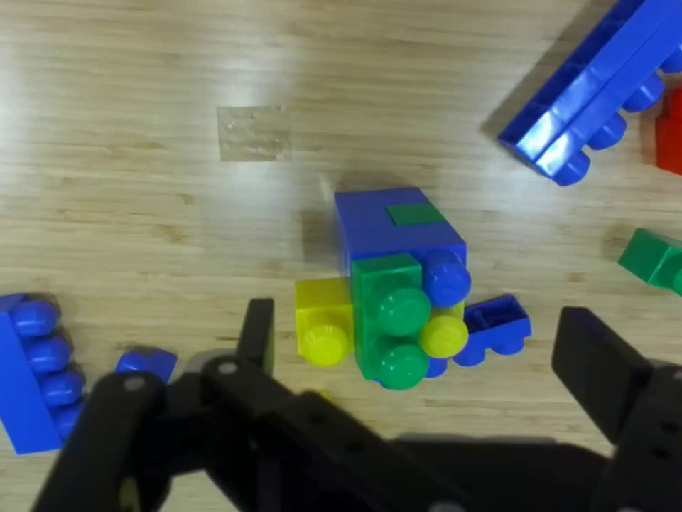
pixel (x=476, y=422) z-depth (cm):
47
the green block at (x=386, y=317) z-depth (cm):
23
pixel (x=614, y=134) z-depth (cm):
34
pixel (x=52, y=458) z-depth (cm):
45
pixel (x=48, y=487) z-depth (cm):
8
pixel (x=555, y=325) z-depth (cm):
43
